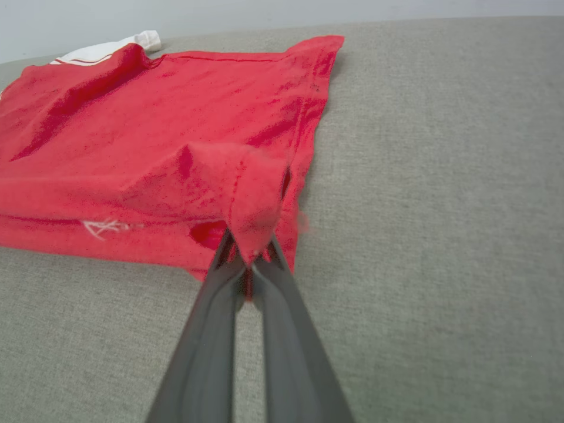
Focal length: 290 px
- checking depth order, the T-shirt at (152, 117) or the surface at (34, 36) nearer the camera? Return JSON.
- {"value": "T-shirt at (152, 117)"}
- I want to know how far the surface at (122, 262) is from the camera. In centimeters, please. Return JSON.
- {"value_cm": 18.0}
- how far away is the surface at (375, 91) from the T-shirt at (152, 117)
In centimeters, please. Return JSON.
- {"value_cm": 19.7}
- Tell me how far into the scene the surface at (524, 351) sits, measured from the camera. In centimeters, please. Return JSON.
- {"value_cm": 14.4}
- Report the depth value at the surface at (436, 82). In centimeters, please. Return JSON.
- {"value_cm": 24.7}
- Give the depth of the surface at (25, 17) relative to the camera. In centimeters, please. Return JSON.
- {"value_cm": 54.1}
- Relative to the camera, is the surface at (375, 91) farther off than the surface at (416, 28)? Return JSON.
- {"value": false}
